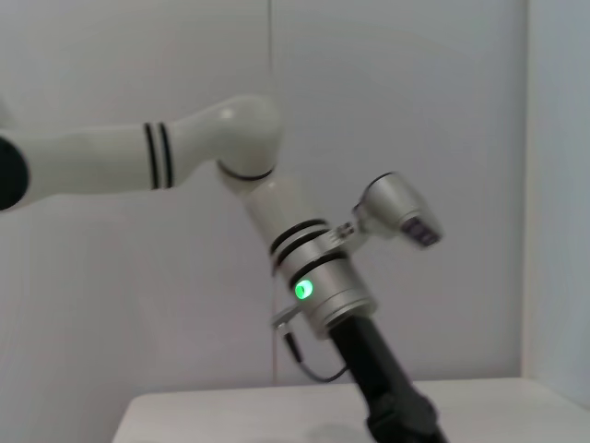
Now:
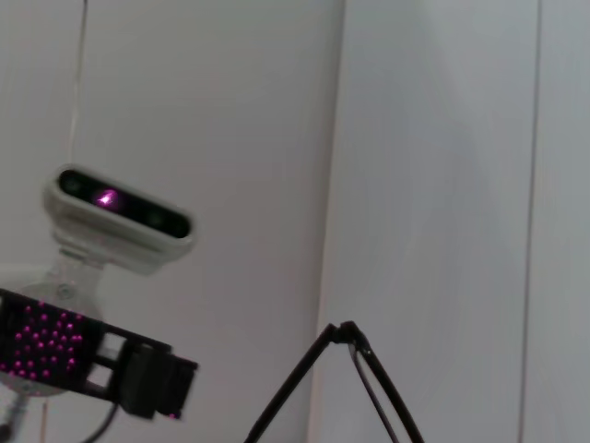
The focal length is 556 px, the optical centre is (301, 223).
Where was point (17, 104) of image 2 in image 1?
[225, 53]
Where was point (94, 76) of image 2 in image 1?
[286, 14]
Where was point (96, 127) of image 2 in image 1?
[292, 64]
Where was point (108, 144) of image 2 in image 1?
[304, 79]
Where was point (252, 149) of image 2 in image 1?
[443, 63]
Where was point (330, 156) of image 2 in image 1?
[530, 58]
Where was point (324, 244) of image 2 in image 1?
[530, 155]
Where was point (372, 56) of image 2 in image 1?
out of view
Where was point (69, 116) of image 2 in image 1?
[268, 57]
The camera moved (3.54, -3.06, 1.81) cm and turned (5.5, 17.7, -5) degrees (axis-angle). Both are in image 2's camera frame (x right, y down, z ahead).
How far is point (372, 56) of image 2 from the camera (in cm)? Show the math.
Same point in image 1: out of view, so can't triangulate
Depth ≈ 80.0 cm
